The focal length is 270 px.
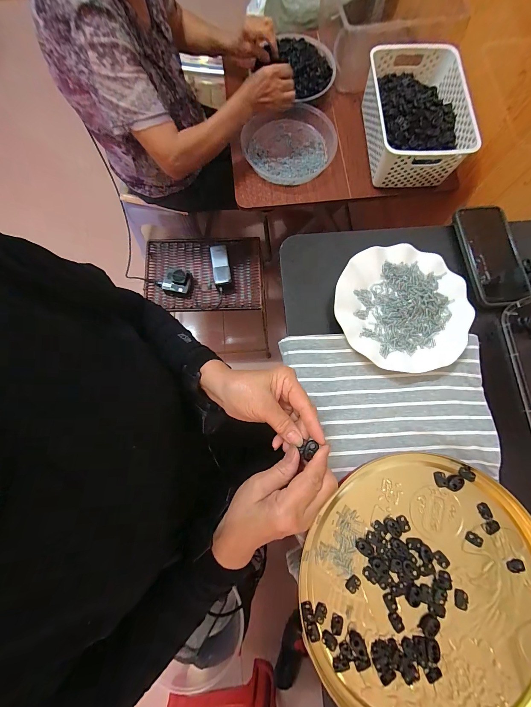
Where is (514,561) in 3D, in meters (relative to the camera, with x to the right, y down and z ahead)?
(0.298, 0.249, 0.329)

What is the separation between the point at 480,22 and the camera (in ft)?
2.047

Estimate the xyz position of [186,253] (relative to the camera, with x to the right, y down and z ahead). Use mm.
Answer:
(-258, -327, 902)

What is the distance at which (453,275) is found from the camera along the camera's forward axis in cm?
39.3

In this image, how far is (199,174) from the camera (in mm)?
763

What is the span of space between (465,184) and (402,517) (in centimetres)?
79.7

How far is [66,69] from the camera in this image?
56.2 centimetres

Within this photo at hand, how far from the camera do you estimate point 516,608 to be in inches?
12.50

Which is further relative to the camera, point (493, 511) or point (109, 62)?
point (109, 62)

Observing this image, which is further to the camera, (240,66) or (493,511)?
(240,66)

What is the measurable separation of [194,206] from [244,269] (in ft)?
0.844

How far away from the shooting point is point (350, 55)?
75.1cm

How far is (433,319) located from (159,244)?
842 mm

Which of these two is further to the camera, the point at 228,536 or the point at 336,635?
the point at 336,635

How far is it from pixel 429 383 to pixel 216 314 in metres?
0.649

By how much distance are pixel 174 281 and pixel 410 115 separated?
0.722m

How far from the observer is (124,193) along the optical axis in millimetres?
922

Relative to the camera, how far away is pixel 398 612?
1.037ft

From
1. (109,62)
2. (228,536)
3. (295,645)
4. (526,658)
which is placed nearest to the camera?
(228,536)

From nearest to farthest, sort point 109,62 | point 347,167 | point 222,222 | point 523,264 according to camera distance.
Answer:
1. point 523,264
2. point 109,62
3. point 347,167
4. point 222,222

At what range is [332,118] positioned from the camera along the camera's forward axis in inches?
29.19

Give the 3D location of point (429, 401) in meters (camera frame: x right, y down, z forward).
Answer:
(0.222, 0.065, 0.371)

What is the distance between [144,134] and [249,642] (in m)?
1.506
